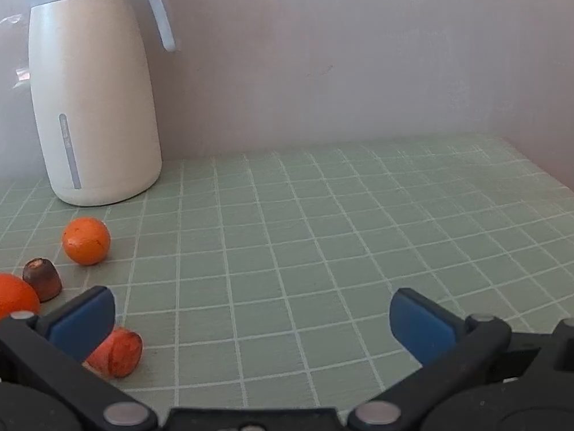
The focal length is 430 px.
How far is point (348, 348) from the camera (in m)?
0.239
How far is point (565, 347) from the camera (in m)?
0.068
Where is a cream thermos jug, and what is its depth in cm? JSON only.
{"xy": [86, 53], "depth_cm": 36.5}
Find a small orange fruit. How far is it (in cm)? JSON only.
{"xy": [86, 239], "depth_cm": 31.6}
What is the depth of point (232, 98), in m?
0.518
